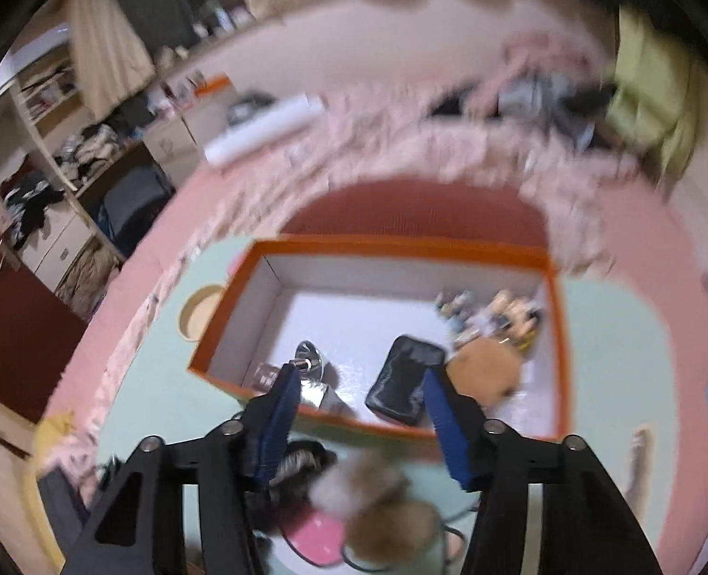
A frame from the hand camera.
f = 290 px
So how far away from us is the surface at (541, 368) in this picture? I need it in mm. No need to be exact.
about 161 millimeters
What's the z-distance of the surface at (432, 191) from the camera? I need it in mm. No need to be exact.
about 303 millimeters
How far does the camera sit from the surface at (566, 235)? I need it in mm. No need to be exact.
about 353 millimeters
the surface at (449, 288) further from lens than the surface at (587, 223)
no
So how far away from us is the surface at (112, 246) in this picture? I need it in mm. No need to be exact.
about 1298 millimeters
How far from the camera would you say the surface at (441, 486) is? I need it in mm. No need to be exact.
about 151 millimeters
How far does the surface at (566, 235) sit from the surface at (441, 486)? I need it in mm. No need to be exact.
about 399 millimeters
